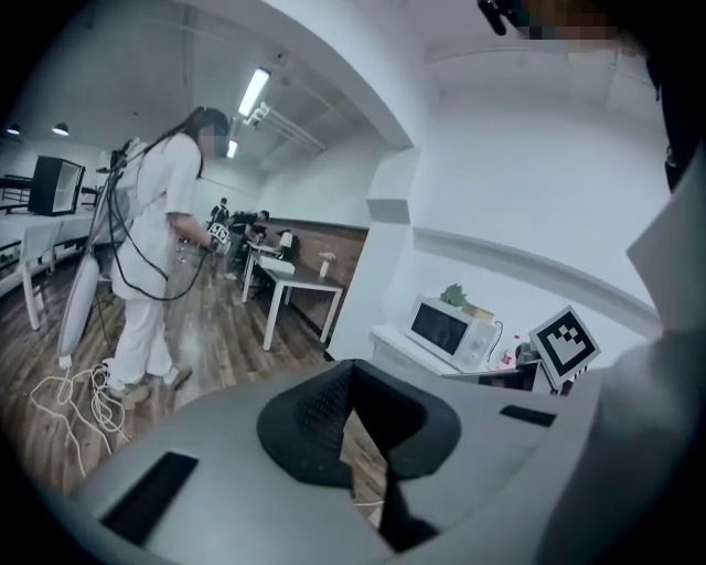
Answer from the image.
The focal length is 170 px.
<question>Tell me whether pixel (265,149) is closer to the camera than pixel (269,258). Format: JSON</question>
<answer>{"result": false}</answer>
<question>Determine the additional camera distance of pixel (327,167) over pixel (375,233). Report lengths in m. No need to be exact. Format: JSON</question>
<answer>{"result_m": 0.9}</answer>
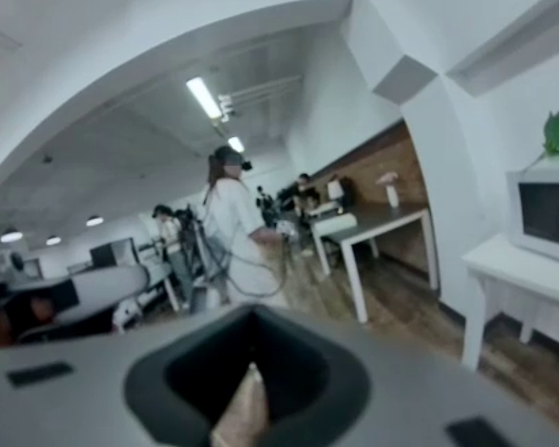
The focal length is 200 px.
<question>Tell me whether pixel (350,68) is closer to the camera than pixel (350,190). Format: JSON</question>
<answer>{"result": true}</answer>
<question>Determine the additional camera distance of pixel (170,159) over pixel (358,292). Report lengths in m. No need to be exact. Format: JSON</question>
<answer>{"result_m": 3.6}</answer>
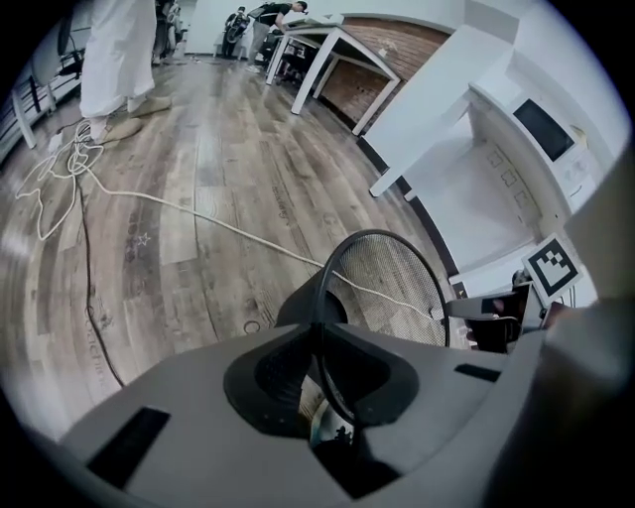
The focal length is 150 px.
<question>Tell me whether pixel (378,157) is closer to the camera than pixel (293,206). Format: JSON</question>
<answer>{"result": false}</answer>
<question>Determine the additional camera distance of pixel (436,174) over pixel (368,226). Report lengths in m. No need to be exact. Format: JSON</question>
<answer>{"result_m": 0.2}</answer>
